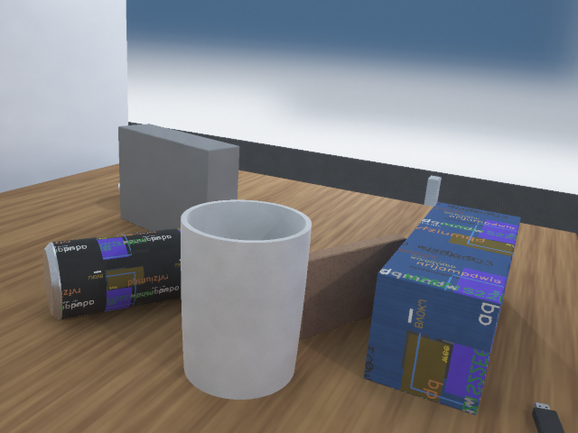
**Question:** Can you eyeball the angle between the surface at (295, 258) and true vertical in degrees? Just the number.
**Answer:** 0

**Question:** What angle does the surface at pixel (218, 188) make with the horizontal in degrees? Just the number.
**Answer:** 90

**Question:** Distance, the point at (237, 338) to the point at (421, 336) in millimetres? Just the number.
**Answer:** 104

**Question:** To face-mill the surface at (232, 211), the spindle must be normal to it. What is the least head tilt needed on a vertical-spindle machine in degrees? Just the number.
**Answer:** 90

